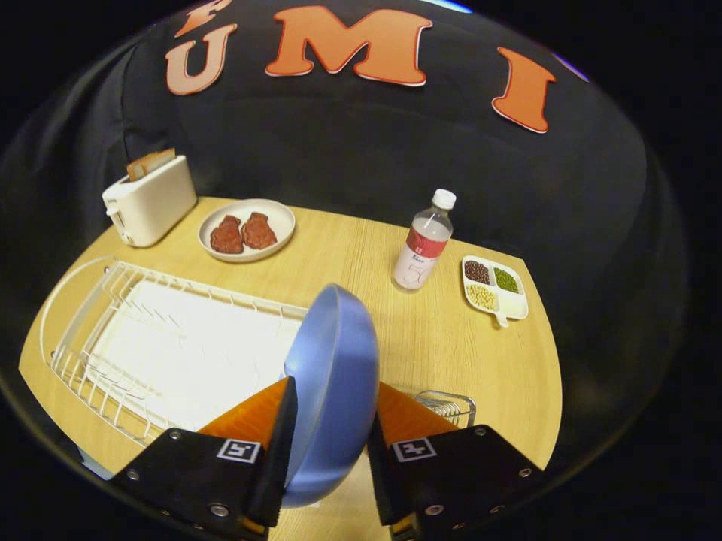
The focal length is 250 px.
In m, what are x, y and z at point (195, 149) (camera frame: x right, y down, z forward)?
(-0.462, -0.419, 0.516)

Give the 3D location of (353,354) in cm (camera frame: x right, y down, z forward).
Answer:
(-0.3, 4.0, 9.8)

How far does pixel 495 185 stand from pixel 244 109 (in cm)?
63.5

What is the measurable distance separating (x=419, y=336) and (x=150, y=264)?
508mm

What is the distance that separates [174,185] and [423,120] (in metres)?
0.561

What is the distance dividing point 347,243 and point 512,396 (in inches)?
17.17

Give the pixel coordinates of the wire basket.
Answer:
(449,407)

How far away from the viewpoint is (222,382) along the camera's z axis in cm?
23.6

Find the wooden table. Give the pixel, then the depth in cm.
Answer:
(365, 255), 45.3 cm

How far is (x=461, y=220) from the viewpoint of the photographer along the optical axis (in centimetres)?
58.1

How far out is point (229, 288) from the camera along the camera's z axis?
346 mm

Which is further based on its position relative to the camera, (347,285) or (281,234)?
(281,234)

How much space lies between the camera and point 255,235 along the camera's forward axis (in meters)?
0.431

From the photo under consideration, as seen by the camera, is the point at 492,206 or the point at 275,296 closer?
the point at 275,296

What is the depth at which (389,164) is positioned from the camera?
51.0 centimetres

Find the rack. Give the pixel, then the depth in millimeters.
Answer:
[154, 345], 240 millimeters

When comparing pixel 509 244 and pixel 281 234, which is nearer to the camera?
pixel 281 234

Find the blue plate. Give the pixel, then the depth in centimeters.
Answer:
(335,376), 8.7 centimeters

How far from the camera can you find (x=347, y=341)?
0.334 feet

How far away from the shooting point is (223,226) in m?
0.438

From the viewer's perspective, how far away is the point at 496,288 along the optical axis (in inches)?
16.45
